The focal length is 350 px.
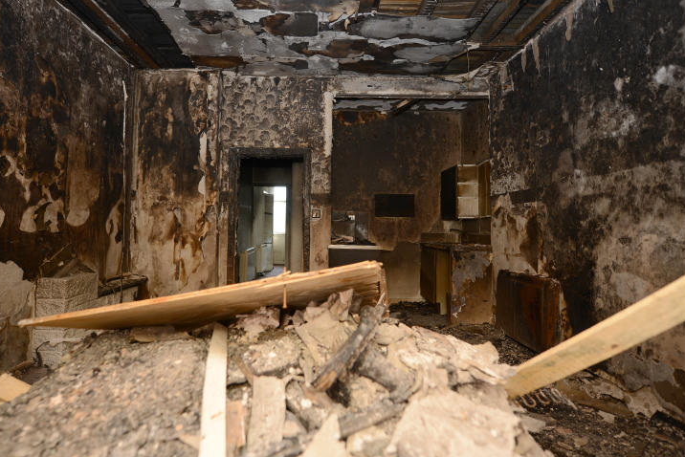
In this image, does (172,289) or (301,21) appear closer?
(301,21)

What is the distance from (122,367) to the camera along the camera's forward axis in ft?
4.76

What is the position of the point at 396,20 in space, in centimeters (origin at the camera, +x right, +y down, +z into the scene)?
(53, -209, 350)

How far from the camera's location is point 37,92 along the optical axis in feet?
9.49

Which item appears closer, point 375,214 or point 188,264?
point 188,264

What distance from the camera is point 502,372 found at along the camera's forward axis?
159 centimetres

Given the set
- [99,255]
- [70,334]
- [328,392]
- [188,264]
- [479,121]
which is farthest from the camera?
[479,121]

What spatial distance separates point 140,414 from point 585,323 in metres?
3.44

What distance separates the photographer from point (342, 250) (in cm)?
616

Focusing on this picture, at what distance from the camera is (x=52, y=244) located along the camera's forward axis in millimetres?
3165

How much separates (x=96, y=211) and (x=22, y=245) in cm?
110

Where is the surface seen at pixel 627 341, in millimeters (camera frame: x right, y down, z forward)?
(881, 349, 1182)

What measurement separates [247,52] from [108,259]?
3.05 meters

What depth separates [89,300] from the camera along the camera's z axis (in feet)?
11.2

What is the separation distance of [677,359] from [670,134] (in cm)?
145

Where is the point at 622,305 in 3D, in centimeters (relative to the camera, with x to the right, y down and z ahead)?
(210, 57, 285)

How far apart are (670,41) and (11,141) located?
15.9 feet

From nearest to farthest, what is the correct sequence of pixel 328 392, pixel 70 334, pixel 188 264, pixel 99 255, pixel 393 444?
pixel 393 444 < pixel 328 392 < pixel 70 334 < pixel 99 255 < pixel 188 264

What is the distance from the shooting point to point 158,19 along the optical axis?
3.41 m

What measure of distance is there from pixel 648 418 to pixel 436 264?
3.24m

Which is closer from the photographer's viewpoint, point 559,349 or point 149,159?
point 559,349

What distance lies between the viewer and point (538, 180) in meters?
3.86

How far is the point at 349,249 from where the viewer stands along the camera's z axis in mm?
6170
